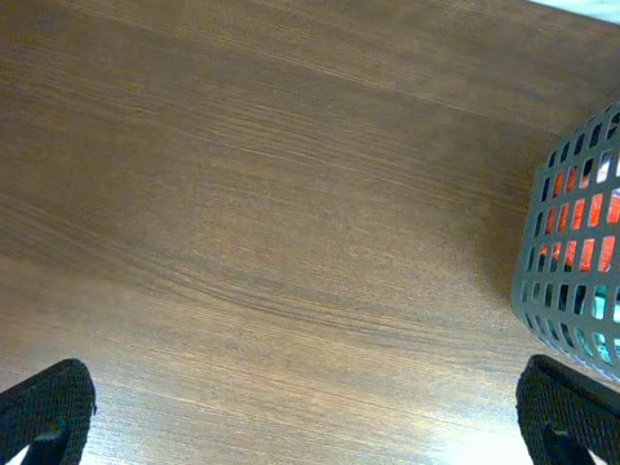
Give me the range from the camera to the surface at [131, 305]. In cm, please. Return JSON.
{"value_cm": 44.0}
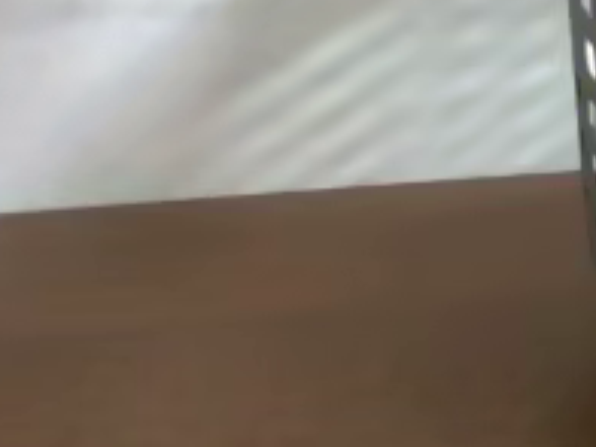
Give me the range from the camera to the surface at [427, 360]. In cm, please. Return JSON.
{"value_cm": 44.5}
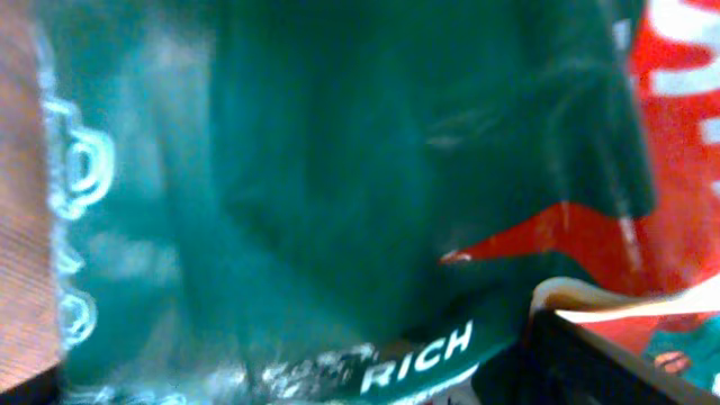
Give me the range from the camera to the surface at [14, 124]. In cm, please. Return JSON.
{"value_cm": 7.6}
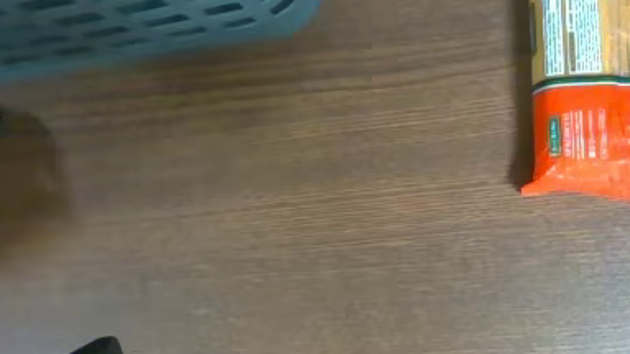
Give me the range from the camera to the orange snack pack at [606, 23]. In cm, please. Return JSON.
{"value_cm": 29.1}
